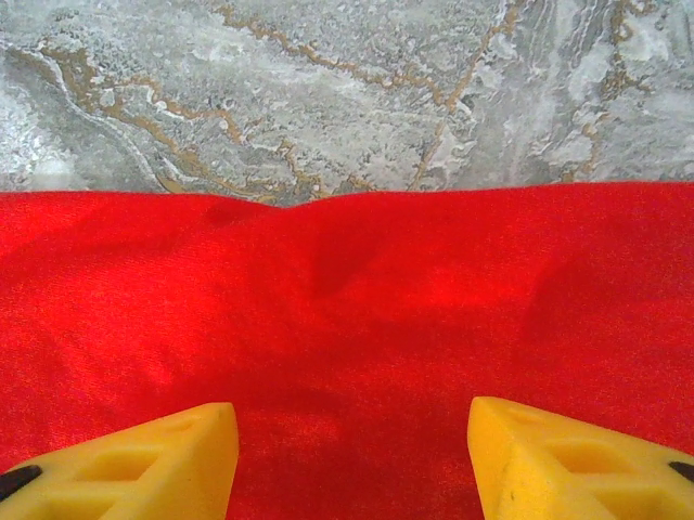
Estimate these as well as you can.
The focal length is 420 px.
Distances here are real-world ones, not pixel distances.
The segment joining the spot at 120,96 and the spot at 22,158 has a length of 3 centimetres.
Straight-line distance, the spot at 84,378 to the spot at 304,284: 6 centimetres.
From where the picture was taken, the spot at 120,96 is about 12 centimetres away.
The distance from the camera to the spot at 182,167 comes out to 12 centimetres.
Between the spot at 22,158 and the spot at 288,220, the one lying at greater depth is the spot at 22,158.
